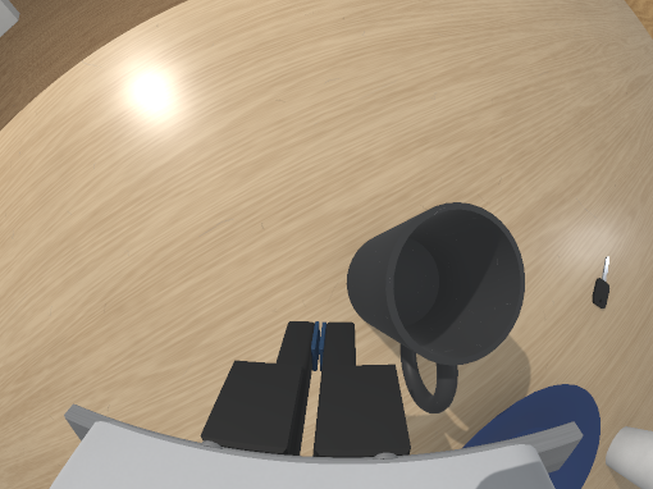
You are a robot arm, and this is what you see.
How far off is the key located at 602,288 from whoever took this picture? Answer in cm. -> 22.1cm
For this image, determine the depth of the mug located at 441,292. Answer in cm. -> 19.7cm
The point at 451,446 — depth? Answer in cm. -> 19.5cm
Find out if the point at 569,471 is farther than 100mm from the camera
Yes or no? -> yes
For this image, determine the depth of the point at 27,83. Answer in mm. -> 1067mm
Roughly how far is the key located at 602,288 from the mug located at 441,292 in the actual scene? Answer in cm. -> 19.6cm
